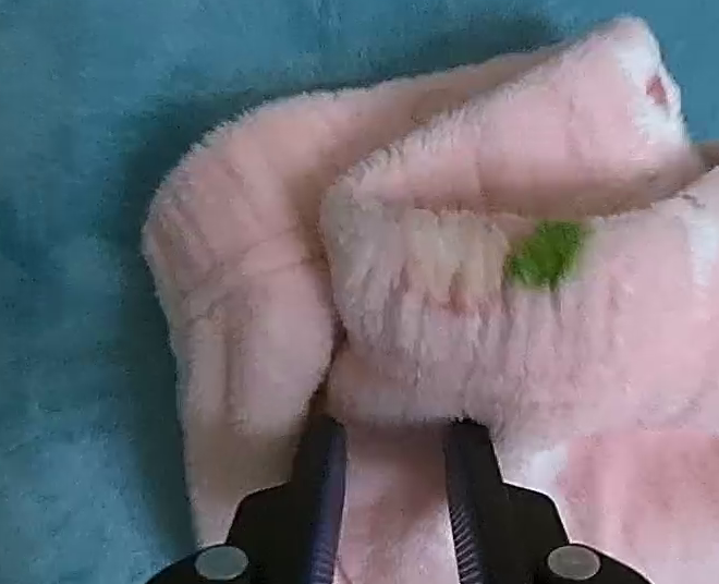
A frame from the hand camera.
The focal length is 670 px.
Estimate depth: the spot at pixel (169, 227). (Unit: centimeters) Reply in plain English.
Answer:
From the lens, the spot at pixel (169, 227) is about 12.7 cm away.
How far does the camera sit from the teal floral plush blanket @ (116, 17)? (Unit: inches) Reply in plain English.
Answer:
The camera sees the teal floral plush blanket @ (116, 17) at a depth of 5.7 in.
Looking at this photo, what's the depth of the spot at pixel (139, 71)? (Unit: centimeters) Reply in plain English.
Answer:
The z-distance from the camera to the spot at pixel (139, 71) is 14.9 cm.
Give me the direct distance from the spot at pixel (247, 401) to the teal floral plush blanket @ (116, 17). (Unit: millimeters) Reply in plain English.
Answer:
The spot at pixel (247, 401) and the teal floral plush blanket @ (116, 17) sit about 98 mm from each other.
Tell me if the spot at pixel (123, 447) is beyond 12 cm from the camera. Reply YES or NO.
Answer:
YES.
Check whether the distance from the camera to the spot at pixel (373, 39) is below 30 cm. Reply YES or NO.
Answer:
YES.
